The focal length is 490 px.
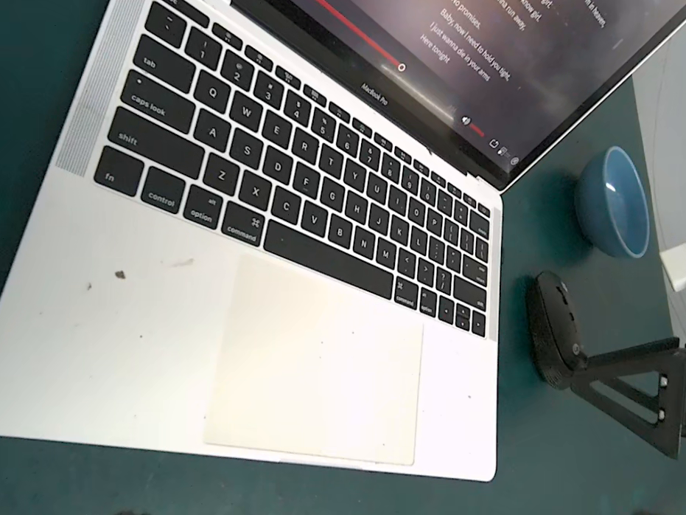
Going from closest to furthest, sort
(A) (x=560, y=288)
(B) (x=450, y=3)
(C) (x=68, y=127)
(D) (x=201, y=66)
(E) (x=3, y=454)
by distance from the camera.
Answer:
1. (E) (x=3, y=454)
2. (C) (x=68, y=127)
3. (D) (x=201, y=66)
4. (B) (x=450, y=3)
5. (A) (x=560, y=288)

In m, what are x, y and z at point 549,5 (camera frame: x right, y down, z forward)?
(0.132, -0.150, 0.305)

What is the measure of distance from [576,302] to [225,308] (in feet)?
1.242

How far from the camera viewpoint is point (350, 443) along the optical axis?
10.79 inches

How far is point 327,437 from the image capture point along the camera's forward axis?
0.265 m

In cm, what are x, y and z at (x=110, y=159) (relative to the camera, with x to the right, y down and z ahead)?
(-9.6, -3.8, 22.0)

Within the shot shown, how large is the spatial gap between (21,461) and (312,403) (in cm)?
12.4

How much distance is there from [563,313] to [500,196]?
0.109 m

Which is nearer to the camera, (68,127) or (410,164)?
(68,127)

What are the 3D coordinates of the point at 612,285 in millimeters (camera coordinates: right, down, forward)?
(314, 31, 546)

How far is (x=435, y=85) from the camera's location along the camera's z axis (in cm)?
33.2

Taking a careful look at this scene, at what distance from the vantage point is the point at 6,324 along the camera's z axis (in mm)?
190

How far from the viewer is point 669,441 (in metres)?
0.310

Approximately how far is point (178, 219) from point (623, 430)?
0.496m

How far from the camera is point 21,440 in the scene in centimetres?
18.8

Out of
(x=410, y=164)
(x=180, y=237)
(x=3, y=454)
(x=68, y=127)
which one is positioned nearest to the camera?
(x=3, y=454)

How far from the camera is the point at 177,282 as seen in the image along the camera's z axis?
23.0cm

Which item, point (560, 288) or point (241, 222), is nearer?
point (241, 222)

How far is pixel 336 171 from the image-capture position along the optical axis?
0.298 m

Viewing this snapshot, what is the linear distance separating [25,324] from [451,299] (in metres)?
0.247

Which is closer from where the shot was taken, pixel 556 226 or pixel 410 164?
pixel 410 164

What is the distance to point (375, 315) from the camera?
299 mm

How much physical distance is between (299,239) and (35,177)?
0.119m
